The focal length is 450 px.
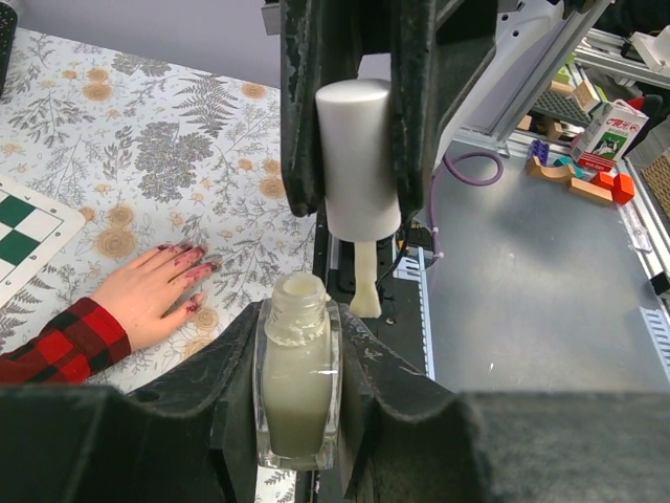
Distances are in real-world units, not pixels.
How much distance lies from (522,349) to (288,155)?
567 millimetres

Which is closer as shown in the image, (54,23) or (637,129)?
(54,23)

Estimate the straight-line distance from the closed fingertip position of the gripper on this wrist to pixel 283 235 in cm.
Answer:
44.1

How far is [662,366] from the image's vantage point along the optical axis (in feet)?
2.06

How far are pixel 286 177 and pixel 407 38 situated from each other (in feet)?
0.11

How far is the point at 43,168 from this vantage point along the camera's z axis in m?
0.54

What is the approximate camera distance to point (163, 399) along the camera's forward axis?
0.232 ft

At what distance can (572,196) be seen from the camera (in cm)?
80.1

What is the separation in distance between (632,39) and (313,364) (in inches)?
58.79

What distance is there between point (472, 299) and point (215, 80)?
528 mm

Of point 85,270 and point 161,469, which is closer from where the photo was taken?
point 161,469

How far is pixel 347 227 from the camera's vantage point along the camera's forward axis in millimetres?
99

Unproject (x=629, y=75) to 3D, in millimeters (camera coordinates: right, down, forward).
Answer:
(741, -443, 1181)

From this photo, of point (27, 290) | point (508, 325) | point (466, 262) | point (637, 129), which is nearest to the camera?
point (27, 290)

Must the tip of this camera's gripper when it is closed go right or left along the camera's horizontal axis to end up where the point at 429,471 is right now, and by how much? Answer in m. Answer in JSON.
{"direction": "right", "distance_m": 0.022}

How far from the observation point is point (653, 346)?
0.65 meters

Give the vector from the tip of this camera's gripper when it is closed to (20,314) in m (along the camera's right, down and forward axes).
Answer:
(-0.307, 0.044, 0.283)

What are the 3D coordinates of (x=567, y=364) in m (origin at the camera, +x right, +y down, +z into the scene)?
(0.294, 0.143, 0.586)

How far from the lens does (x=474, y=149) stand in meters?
0.81

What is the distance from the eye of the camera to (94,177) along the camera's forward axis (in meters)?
0.56

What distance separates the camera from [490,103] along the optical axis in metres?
0.80

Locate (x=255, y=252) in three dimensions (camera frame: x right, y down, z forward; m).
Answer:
(-0.099, 0.001, 0.556)

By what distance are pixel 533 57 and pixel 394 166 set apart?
77.5 centimetres

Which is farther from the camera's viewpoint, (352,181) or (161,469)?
(352,181)

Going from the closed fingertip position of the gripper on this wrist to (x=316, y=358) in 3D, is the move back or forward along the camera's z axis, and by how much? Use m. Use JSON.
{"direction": "back", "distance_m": 0.047}

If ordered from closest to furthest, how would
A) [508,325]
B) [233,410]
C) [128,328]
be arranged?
[233,410]
[128,328]
[508,325]

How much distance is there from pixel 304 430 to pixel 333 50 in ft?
0.28
